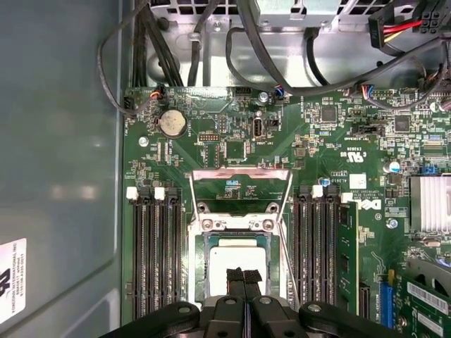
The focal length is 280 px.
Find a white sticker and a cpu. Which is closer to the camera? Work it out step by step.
White sticker: pixel (12, 278), depth ≈ 11.0 cm
Cpu: pixel (239, 254), depth ≈ 20.8 cm
Depths: 11.0 < 20.8
Answer: white sticker
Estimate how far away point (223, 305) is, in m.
0.10
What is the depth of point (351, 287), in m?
0.19
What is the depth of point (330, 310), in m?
0.10
